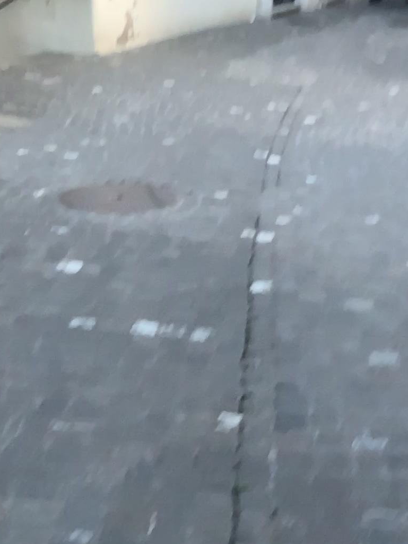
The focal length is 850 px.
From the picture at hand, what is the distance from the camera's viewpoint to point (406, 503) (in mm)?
2190

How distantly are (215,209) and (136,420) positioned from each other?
7.88 feet

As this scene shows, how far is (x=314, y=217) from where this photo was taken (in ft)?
15.6

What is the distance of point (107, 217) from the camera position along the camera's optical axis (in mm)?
4550

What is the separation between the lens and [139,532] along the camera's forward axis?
2.07 meters

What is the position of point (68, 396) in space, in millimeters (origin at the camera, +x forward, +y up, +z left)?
(2693, -377, 414)

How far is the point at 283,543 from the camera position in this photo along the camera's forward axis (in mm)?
2052

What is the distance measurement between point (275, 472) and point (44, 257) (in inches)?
76.3

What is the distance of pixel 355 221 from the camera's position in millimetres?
4667

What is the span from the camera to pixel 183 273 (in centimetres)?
385

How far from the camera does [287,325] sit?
333 centimetres

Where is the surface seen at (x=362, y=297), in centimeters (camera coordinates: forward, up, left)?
(360, -11, -67)

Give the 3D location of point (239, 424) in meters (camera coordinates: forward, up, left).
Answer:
(2.58, -0.44, -0.11)

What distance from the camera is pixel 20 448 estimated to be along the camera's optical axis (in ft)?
7.84
